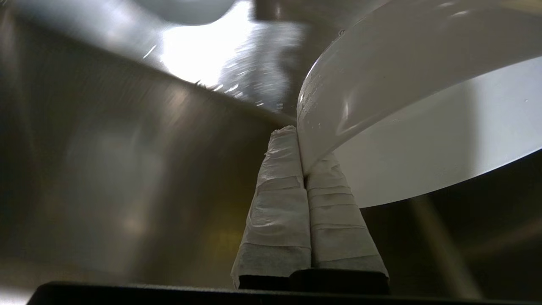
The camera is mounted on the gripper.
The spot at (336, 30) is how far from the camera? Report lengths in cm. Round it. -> 26
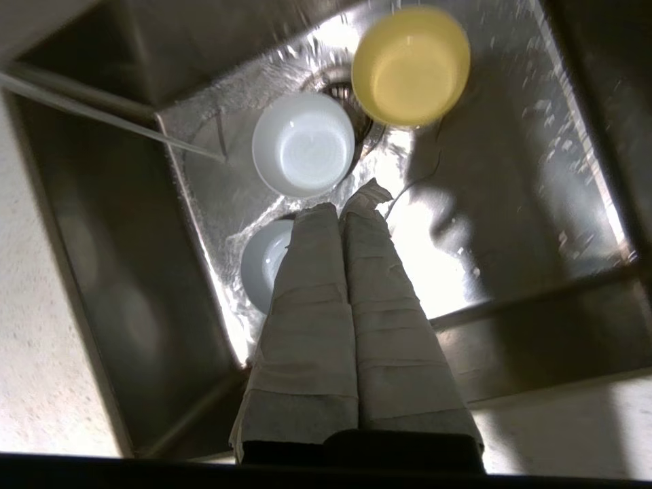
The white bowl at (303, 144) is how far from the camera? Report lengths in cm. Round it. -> 52
